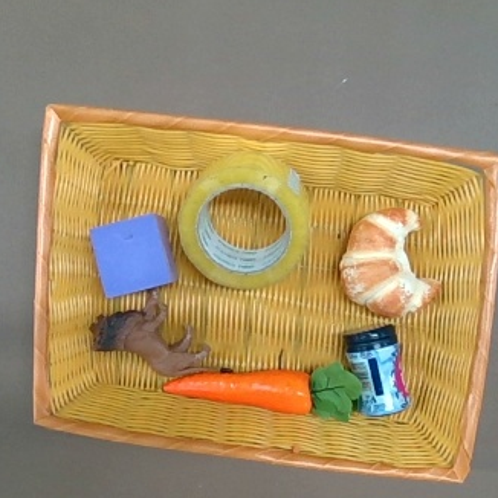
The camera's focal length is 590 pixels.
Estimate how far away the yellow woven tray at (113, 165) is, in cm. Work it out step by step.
Physical span: about 39.4 cm
Opposite edges: (37, 268), (491, 319)
Span in pixels = sqrt((491 - 37)^2 + (319 - 268)^2) = 457 px
Depth = focal length * physical span / span in pixels = 590 * 39.4 / 457 = 50.9 cm
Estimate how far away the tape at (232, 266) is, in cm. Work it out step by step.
Physical span: about 11.5 cm
Opposite edges: (244, 153), (244, 287)
Span in pixels = 287 - 153 = 134 px
Depth = focal length * physical span / span in pixels = 590 * 11.5 / 134 = 50.6 cm
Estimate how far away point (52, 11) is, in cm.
55.6
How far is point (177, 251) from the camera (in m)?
0.565
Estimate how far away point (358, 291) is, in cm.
52.4
